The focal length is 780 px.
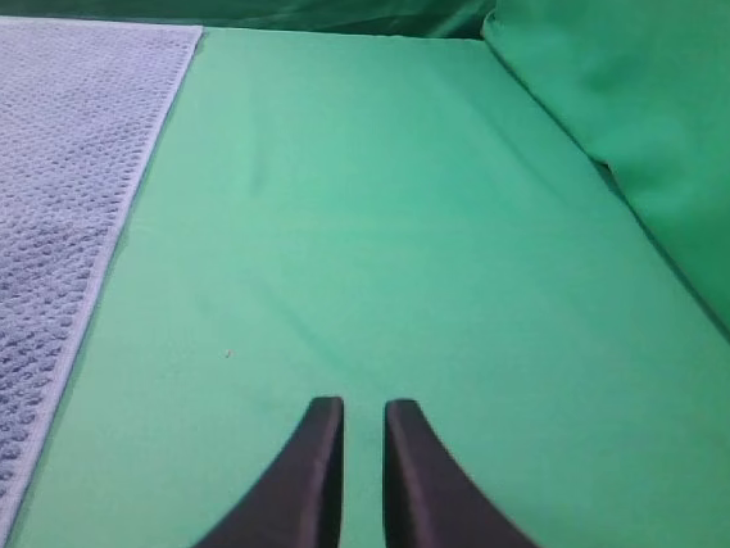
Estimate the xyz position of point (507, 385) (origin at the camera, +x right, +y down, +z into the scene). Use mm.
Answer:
(61, 48, 335)

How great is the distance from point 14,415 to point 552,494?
204 mm

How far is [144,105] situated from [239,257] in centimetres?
18.3

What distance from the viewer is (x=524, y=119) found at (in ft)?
1.804

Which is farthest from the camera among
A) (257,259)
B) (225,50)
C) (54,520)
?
(225,50)

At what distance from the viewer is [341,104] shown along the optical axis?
55.3cm

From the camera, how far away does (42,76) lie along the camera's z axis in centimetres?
54.5

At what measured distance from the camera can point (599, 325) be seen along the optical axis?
373mm

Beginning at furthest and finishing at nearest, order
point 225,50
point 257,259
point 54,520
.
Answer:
1. point 225,50
2. point 257,259
3. point 54,520

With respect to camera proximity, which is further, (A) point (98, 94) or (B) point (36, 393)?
(A) point (98, 94)

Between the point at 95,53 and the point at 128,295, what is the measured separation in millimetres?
291

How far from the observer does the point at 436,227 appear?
0.436 metres

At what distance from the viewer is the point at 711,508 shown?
11.36 inches

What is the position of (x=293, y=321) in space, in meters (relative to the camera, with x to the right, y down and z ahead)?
(-0.034, 0.022, 0.365)

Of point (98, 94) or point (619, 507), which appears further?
point (98, 94)

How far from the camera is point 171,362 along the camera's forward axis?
335mm

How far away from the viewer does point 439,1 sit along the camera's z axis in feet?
2.261

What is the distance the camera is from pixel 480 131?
1.758ft

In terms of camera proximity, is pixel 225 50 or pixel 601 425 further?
pixel 225 50

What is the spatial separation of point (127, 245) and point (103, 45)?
0.873 feet

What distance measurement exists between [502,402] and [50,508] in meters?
0.179

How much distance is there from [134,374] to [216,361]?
35 millimetres

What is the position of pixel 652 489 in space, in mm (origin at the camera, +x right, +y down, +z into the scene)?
(107, 81, 294)
